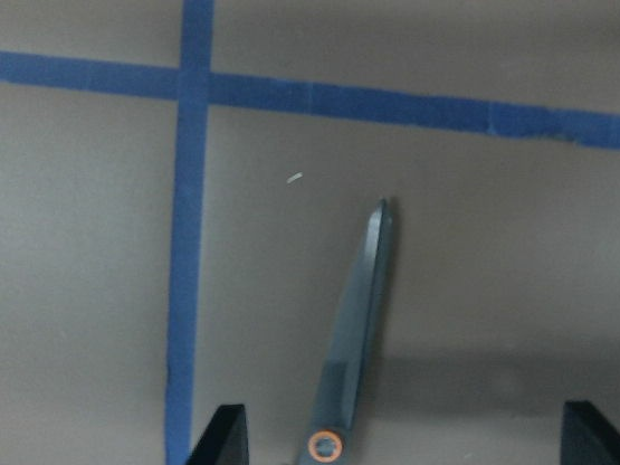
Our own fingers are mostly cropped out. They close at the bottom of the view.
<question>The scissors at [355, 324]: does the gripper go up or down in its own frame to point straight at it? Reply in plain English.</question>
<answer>In the gripper's own frame, pointing straight at the scissors at [355, 324] requires the gripper to move up.</answer>
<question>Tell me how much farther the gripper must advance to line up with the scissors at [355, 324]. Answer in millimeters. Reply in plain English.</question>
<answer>Measured along the approach axis, the fingertips are short of the scissors at [355, 324] by 12 mm.</answer>
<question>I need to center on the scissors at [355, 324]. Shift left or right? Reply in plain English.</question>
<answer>Aligning the TCP with the scissors at [355, 324] requires a shift to the left.</answer>
